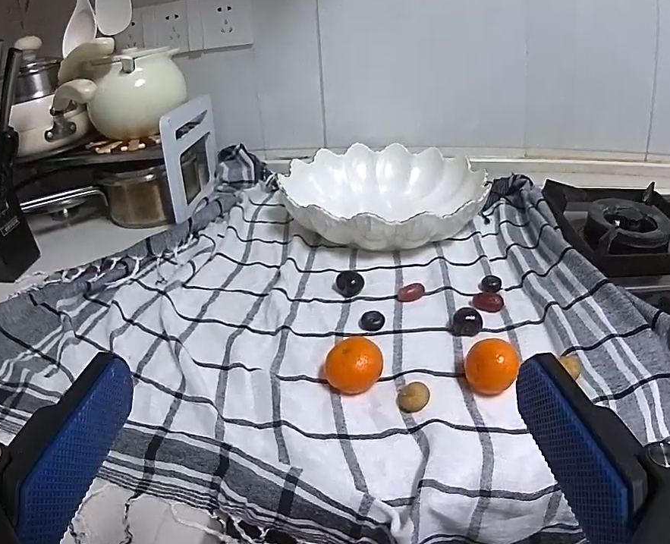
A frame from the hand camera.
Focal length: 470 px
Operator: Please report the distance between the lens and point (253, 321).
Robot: 458 millimetres
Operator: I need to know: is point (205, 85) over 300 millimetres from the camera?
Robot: yes
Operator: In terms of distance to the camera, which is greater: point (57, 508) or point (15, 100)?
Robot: point (15, 100)
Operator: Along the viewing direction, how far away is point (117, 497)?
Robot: 277 millimetres
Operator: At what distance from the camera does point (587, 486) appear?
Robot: 76 millimetres
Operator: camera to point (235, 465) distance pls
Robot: 297 millimetres
